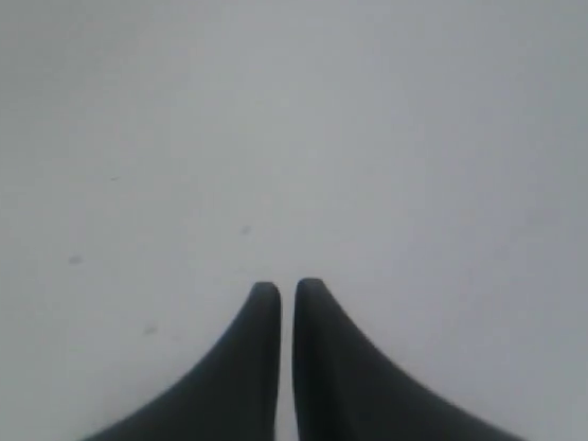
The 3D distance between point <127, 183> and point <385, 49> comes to 315 mm.
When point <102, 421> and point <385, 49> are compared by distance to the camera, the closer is point <102, 421>.
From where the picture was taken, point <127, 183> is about 494 mm away.
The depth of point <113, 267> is 489 mm.
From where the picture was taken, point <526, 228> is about 611 mm away.
